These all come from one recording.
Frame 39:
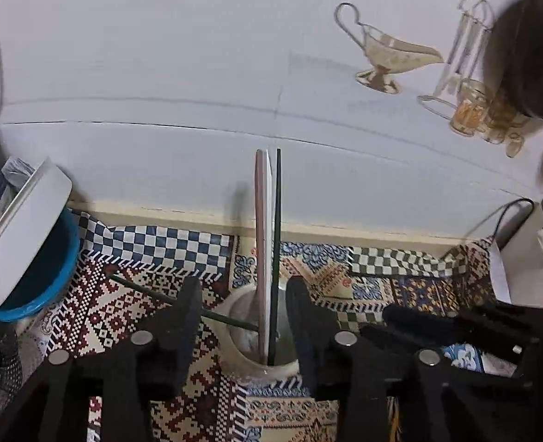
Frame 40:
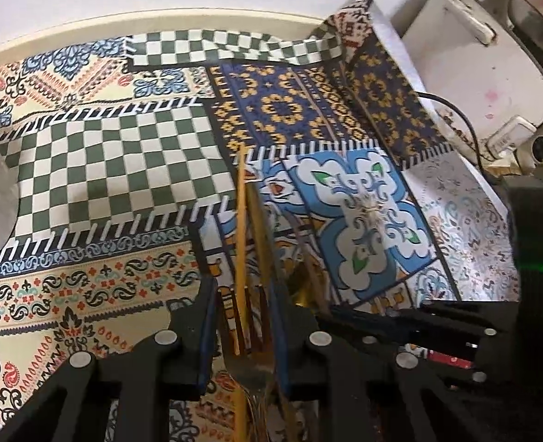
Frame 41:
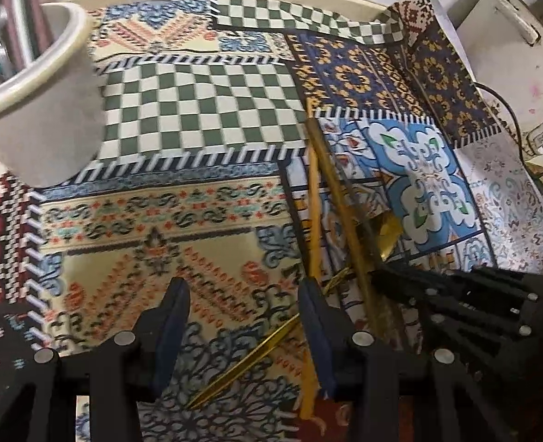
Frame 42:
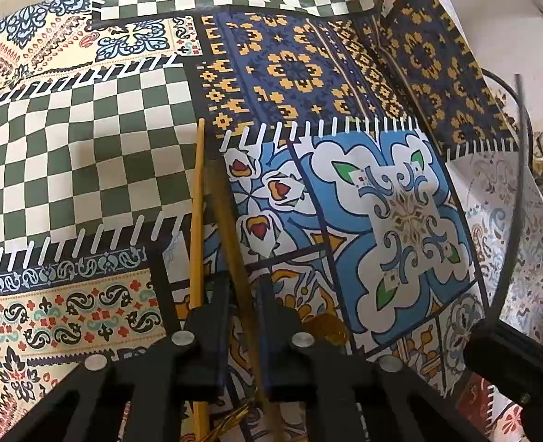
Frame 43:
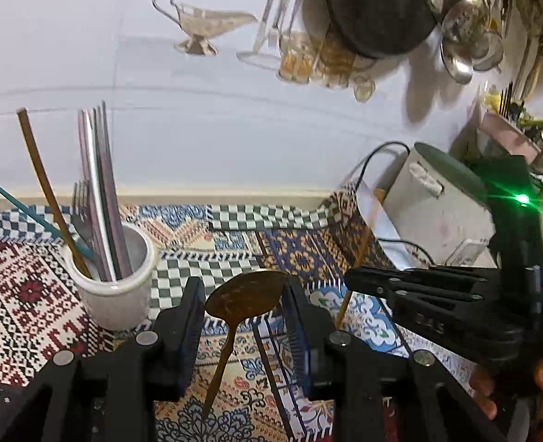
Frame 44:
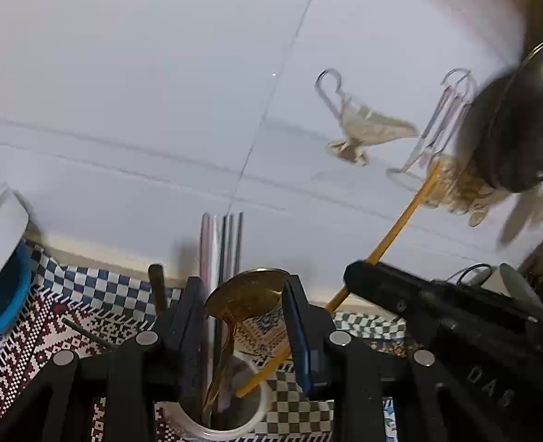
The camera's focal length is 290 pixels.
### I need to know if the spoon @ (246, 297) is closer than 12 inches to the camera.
yes

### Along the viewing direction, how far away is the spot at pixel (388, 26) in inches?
8.0 inches

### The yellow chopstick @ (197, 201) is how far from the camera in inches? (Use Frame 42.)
5.2 inches

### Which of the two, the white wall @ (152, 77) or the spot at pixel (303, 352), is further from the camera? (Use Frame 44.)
the white wall @ (152, 77)

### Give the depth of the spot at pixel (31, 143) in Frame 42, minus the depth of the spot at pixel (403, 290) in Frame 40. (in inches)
-4.2 inches

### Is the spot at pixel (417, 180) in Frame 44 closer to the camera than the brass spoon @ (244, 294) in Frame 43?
no

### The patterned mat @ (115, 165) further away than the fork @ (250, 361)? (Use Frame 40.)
yes

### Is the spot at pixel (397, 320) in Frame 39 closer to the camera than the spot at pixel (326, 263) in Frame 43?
yes

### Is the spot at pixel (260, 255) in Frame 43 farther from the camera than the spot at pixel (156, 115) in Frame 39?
yes

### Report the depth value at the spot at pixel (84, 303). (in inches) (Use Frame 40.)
5.4 inches

